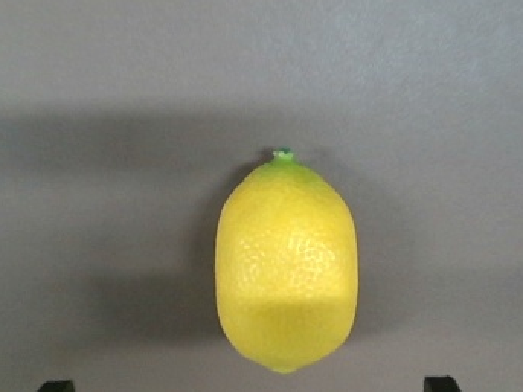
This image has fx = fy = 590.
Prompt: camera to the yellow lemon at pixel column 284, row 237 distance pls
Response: About 222mm

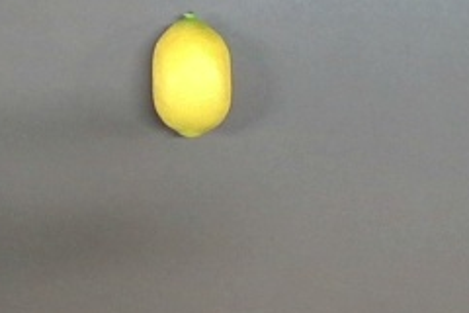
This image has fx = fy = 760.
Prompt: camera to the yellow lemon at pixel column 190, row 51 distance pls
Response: About 547mm

